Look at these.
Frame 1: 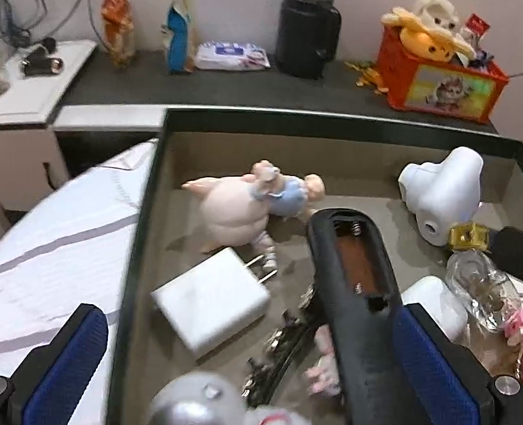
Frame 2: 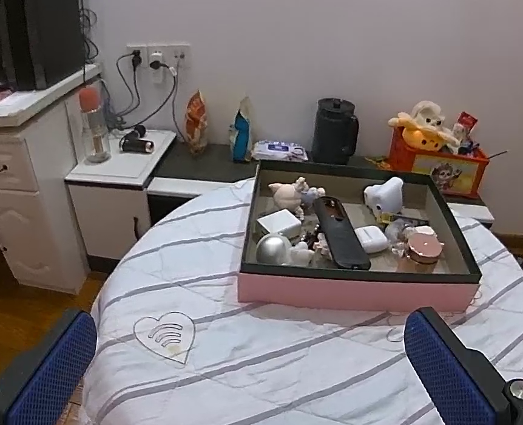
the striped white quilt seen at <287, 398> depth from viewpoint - 0.313 metres
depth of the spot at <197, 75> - 1.294 metres
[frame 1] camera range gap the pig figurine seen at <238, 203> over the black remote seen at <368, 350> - 0.043 metres
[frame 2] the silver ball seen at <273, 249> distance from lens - 0.425 metres
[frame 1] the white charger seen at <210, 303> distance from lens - 0.181 metres
